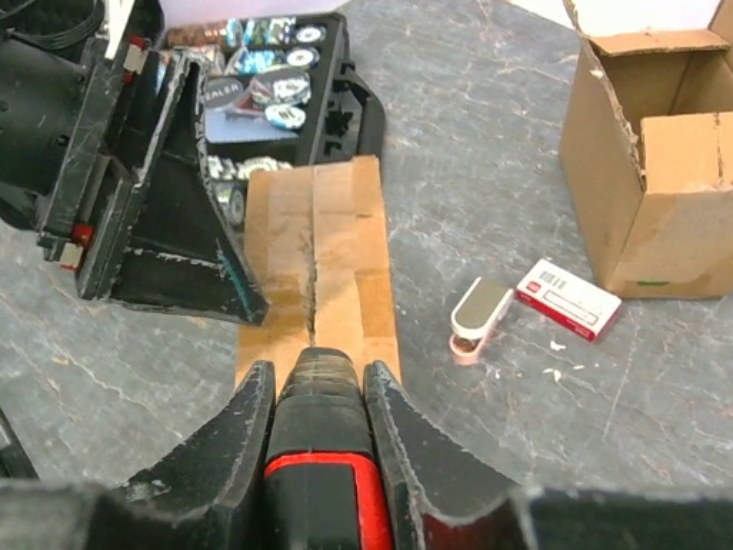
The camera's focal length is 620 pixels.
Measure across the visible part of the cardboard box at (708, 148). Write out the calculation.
Physical size ≈ 19.5 cm
Endpoints: (693, 31), (728, 291)
Size in pixels = √((728 - 693)² + (291 - 31)²) = 262 px
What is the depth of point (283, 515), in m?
0.085
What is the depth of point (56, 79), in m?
0.233
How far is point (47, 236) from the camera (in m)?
0.233
